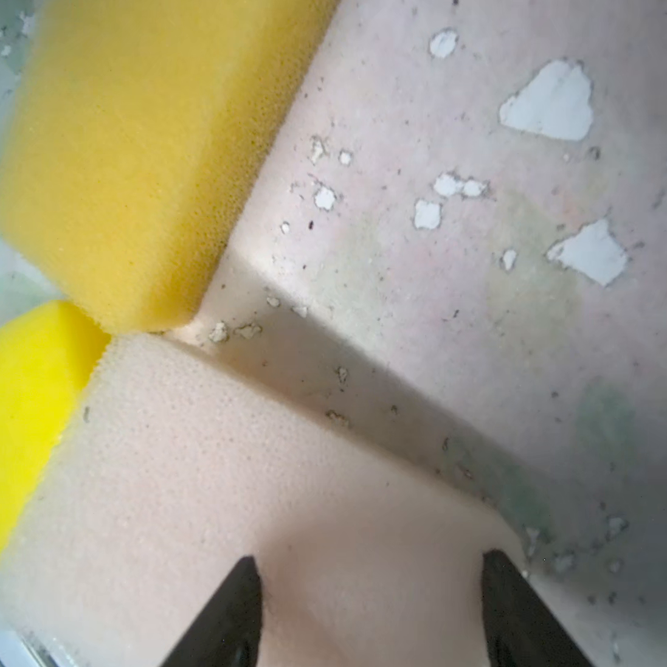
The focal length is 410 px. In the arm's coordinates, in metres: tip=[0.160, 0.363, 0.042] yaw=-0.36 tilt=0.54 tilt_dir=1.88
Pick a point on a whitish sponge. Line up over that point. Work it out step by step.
Whitish sponge: pixel (214, 464)
Spot straight below the gripper: (361, 576)
Gap right in the image ≈ -0.037 m
Gap up in the image ≈ 0.021 m
Image right, in the arm's axes = (cos(yaw), sin(yaw)) = (cos(-0.36), sin(-0.36)) = (0.936, -0.352)
Image up, in the arm's axes = (-sin(yaw), cos(yaw)) = (0.352, 0.936)
Move = gap right × image right + gap up × image up = -0.037 × (0.936, -0.352) + 0.021 × (0.352, 0.936) = (-0.027, 0.033) m
Goal = tip + move = (0.160, 0.363) + (-0.027, 0.033) = (0.133, 0.396) m
Length of the move = √((-0.027)² + 0.033²) = 0.043 m
Lined up before moving (within 0.02 m)? 0.043 ≥ 0.02, so no
